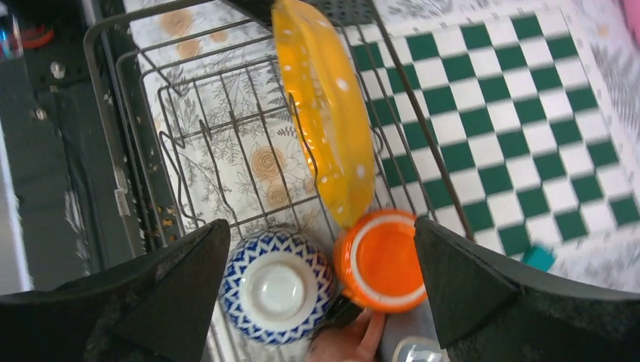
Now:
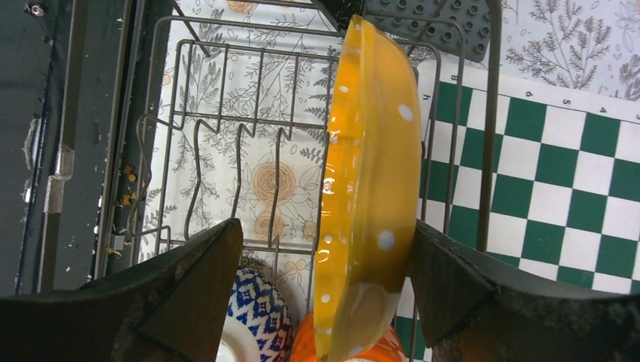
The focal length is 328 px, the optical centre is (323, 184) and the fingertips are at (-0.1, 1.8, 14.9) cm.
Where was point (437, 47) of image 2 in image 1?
[339, 25]
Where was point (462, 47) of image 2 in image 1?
[355, 18]
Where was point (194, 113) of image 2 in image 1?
[187, 137]
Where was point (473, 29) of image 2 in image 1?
[358, 3]
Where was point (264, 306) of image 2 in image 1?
[300, 239]
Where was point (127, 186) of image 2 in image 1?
[157, 217]
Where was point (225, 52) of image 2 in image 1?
[193, 86]
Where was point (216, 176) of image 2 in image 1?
[223, 176]
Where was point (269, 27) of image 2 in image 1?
[216, 52]
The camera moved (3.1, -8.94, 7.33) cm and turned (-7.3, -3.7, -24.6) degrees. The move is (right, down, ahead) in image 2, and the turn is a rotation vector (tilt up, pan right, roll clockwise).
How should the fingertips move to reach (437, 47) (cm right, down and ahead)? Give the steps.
Same point in image 1: (339, 25)
Lens distortion: small
Corrected for the turn = (339, 25) rotated by (7.3, 3.7, 24.6) degrees = (441, -3)
Disparity in y = -3 - 47 = -50 px
Pixels from centre = -3 - 184 = -187 px
Depth = (focal length * move down - pixels from centre * move ahead) / disparity = (328 * (-8.94) - (-187) * 7.33) / (-50) = (-2932.32 - (-1370.71)) / (-50) = -1561.61 / (-50) = 31.2 cm
Right of the camera ~ 11.0 cm
Down from the camera ~ -13.2 cm
From the fingertips = (right, down, depth) - fingertips = (11.0, -13.2, 31.2) - (-0.1, 1.8, 14.9) = (11.1, -15.0, 16.3) cm
Is that point where the fingertips would close? no
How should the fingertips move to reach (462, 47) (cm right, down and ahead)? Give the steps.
Same point in image 1: (355, 18)
Lens distortion: small
Corrected for the turn = (355, 18) rotated by (7.3, 3.7, 24.6) degrees = (461, -4)
Disparity in y = -4 - 47 = -51 px
Pixels from centre = -4 - 184 = -188 px
Depth = (focal length * move down - pixels from centre * move ahead) / disparity = (328 * (-8.94) - (-188) * 7.33) / (-51) = (-2932.32 - (-1378.04)) / (-51) = -1554.28 / (-51) = 30.5 cm
Right of the camera ~ 13.1 cm
Down from the camera ~ -12.8 cm
From the fingertips = (right, down, depth) - fingertips = (13.1, -12.8, 30.5) - (-0.1, 1.8, 14.9) = (13.2, -14.6, 15.6) cm
Is that point where the fingertips would close? no
